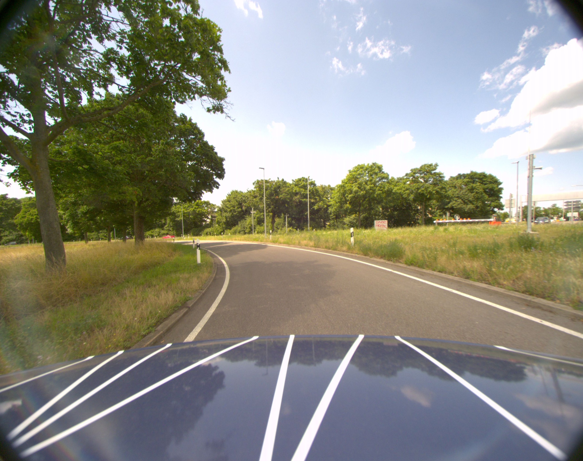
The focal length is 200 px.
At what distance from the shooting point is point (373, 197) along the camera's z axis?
34.4 metres

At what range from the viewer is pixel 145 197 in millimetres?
11659

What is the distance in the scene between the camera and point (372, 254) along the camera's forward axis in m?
8.54

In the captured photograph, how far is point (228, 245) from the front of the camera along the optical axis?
906 inches

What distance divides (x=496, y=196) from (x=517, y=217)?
25.4 m

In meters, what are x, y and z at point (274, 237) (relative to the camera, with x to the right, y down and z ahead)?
(-2.18, 0.59, 24.69)

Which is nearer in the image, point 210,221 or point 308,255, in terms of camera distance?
point 308,255

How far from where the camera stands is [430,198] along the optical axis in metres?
36.7

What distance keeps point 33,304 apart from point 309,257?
9347 millimetres

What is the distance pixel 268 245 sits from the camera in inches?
796

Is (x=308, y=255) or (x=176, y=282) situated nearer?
(x=176, y=282)

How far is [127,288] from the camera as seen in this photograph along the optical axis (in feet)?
18.9

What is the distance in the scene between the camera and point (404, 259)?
7.34 meters

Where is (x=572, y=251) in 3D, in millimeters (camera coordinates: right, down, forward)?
(7045, 470, 5157)

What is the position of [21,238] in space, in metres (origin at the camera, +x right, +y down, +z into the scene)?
(-104.37, 2.17, 78.67)

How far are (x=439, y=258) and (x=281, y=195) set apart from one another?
2214cm

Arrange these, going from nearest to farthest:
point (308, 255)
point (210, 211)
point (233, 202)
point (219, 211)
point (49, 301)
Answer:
point (49, 301) → point (308, 255) → point (233, 202) → point (210, 211) → point (219, 211)

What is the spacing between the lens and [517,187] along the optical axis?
26.0 meters

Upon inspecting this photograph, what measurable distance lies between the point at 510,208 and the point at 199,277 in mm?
53518

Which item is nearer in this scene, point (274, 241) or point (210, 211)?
point (274, 241)

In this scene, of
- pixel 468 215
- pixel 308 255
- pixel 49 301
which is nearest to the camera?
pixel 49 301

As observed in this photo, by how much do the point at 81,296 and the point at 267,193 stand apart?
23129mm

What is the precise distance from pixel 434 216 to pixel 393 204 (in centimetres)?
895
